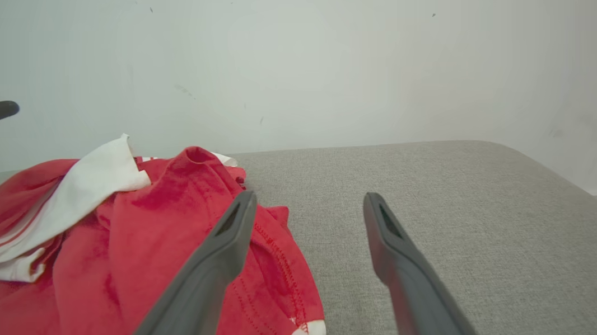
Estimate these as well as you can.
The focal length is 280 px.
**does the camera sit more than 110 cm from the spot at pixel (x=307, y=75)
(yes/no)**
No

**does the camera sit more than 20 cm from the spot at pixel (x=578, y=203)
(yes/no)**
Yes

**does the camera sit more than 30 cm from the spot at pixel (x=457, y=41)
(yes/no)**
Yes

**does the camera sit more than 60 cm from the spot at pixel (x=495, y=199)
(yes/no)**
No

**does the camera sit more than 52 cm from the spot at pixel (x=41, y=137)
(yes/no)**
Yes

